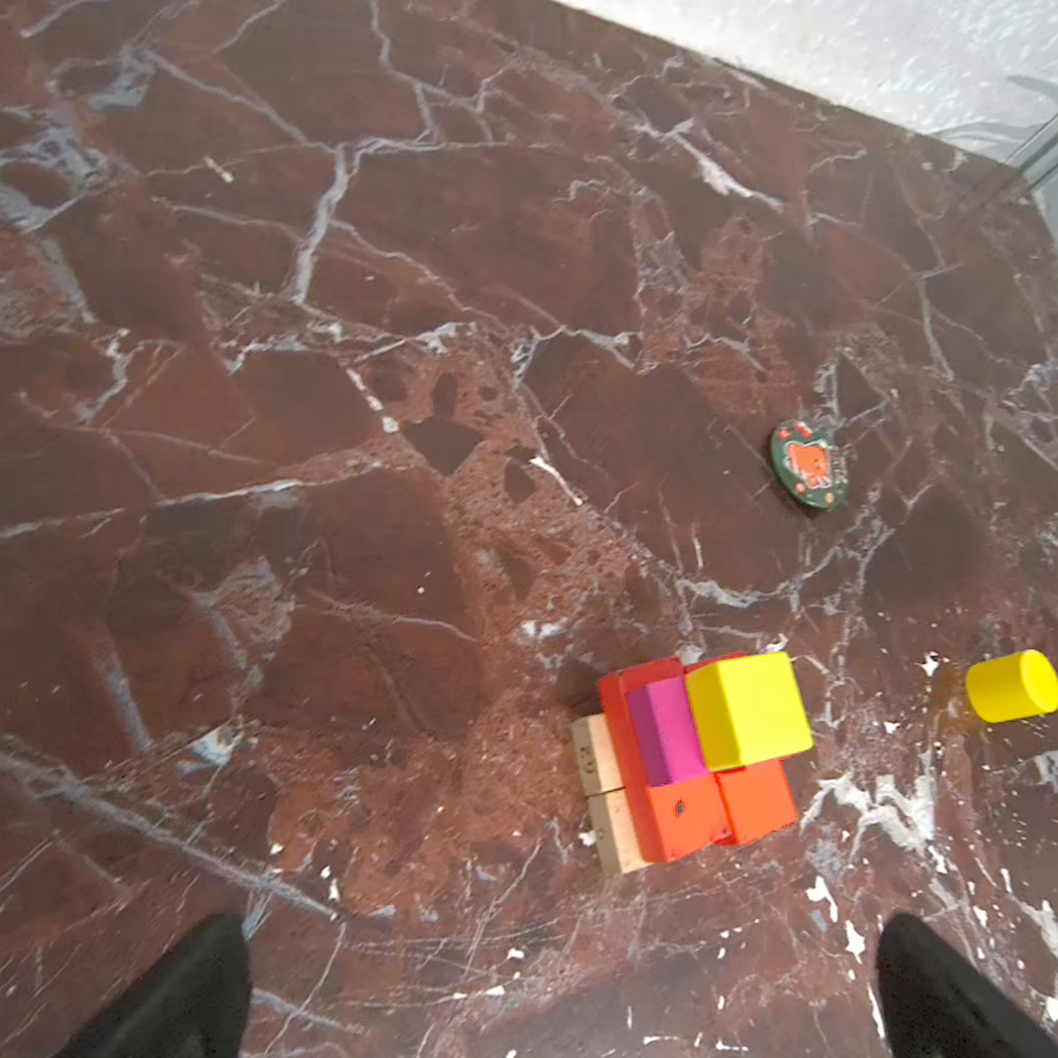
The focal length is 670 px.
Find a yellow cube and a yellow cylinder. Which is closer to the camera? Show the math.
Yellow cube: at (743, 695), depth ~ 20.5 cm
Yellow cylinder: at (1014, 687), depth ~ 33.5 cm
Compare the depths: 20.5 < 33.5
Closer to the camera: yellow cube
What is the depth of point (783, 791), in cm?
24.4
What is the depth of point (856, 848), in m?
0.289
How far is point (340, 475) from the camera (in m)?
0.238
